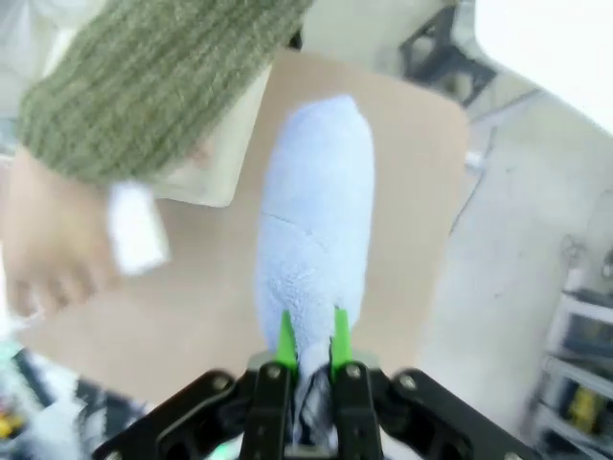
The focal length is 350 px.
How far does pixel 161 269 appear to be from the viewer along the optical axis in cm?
47.4

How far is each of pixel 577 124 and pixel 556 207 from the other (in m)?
0.57

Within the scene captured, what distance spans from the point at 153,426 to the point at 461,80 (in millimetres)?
1719

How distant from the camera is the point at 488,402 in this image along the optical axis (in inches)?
58.94

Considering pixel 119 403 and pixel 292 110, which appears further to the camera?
pixel 119 403

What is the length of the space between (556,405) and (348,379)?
2.03m

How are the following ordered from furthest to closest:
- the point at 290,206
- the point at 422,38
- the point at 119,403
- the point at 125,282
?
the point at 422,38 → the point at 119,403 → the point at 125,282 → the point at 290,206

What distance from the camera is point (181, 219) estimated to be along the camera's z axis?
1.561 feet

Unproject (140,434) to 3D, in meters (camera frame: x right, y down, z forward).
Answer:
(-0.044, 0.052, 0.074)

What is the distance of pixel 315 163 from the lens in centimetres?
16.8

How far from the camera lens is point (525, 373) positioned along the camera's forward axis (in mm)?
1511

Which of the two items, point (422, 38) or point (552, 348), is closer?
point (422, 38)

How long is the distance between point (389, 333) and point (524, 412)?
5.677 feet

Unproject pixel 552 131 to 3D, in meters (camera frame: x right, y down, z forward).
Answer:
(1.337, -0.579, 1.499)

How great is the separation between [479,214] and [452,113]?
3.663 ft

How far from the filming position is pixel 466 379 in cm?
148.1

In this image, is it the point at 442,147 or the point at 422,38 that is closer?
the point at 442,147

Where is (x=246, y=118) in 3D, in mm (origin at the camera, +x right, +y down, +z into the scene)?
(-78, -154, 425)

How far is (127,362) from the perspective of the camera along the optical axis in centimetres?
47.3

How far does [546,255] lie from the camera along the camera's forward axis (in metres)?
1.50

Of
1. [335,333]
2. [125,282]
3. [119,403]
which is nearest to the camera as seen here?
[335,333]

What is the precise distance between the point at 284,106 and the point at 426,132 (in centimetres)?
21.9

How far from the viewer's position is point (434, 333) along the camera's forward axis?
1.46 m
